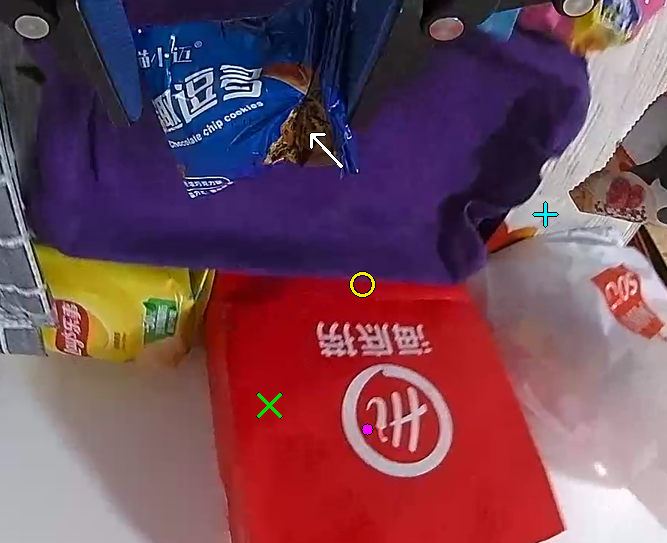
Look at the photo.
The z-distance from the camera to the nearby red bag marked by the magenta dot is 11.3 inches.
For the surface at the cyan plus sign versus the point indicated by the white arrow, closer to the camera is the point indicated by the white arrow.
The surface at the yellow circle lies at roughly 14.7 inches from the camera.
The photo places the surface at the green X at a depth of 10.8 inches.
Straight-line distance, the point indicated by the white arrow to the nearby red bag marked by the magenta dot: 8.7 inches.
